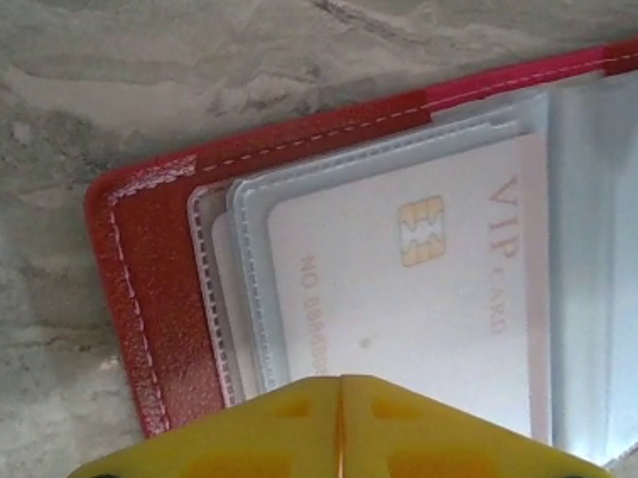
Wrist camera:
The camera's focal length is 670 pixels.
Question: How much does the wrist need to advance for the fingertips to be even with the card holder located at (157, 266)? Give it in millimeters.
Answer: Still 12 millimeters.

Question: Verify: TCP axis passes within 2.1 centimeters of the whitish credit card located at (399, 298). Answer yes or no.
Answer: Yes

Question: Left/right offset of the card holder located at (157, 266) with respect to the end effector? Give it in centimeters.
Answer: That's 2.7 centimeters to the left.

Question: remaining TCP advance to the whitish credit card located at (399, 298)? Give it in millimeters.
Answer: About 24 millimeters, forward only.

